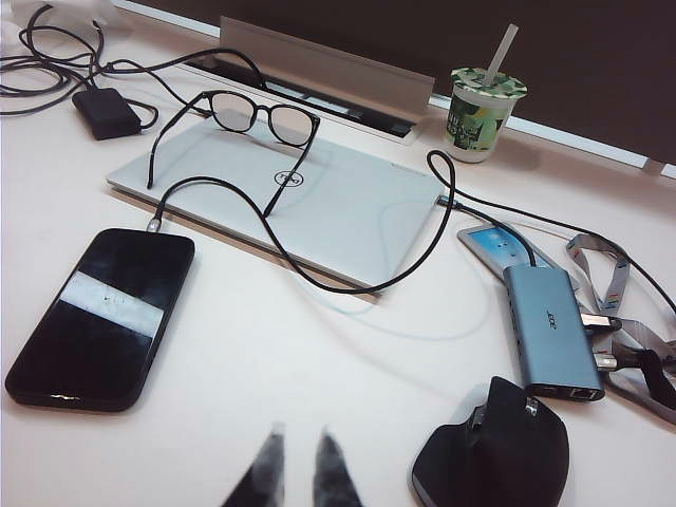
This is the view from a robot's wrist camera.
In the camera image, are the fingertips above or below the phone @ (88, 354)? Below
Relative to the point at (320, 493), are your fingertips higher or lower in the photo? Higher
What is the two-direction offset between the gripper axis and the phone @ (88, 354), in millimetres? 163 millimeters left and 142 millimeters down
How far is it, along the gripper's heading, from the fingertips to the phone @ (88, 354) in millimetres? Around 170 millimeters
